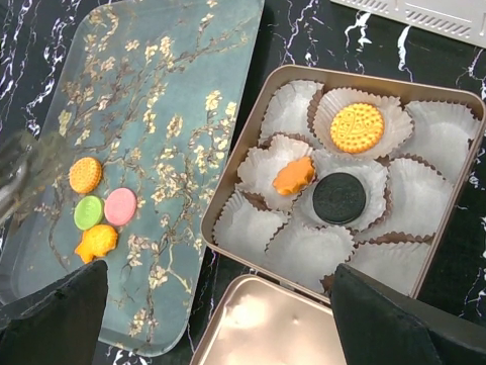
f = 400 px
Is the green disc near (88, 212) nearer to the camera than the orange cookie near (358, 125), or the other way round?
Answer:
The nearer one is the orange cookie.
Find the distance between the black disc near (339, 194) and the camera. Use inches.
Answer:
About 13.8 in.
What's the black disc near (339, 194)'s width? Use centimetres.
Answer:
Around 4.4 cm across.
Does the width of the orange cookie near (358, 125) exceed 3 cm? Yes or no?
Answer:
Yes
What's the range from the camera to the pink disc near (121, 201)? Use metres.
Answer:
0.465 m, roughly.
